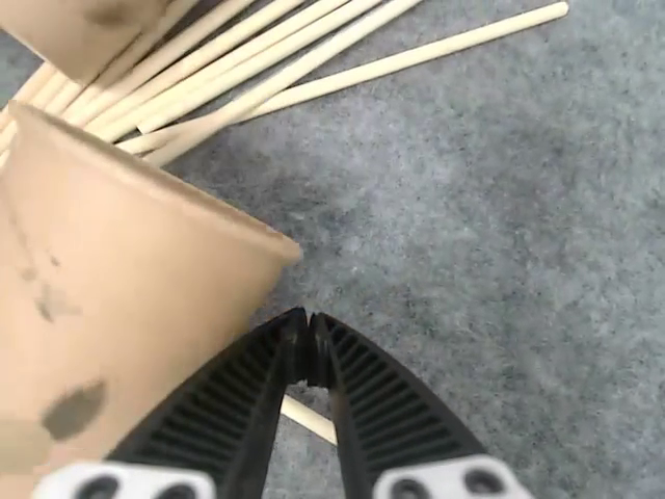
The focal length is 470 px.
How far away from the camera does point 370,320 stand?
0.544 feet

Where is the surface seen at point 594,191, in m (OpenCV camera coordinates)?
(0.102, -0.021, 0.180)

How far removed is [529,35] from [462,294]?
10.8 centimetres

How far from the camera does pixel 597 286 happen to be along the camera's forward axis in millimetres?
174

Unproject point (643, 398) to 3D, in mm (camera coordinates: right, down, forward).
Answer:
(113, 54, 168)

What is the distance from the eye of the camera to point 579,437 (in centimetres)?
16.4

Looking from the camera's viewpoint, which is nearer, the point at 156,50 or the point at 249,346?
the point at 249,346

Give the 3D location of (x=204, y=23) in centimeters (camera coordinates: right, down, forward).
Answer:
(-4.4, -8.1, 17.2)

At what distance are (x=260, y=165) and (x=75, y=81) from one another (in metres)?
0.067

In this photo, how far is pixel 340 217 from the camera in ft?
0.555

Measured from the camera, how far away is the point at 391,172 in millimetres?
174

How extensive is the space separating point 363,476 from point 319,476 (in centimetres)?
8.6

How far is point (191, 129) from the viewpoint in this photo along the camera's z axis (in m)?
0.163

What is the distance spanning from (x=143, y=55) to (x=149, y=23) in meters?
0.011

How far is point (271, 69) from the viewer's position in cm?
17.4

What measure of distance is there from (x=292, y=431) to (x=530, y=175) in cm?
12.7

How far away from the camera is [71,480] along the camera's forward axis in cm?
7.1

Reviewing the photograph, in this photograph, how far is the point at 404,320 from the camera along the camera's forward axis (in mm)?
167

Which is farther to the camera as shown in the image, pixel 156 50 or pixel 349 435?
pixel 156 50

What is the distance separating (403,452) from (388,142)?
0.391 feet

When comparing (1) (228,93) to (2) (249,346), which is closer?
(2) (249,346)
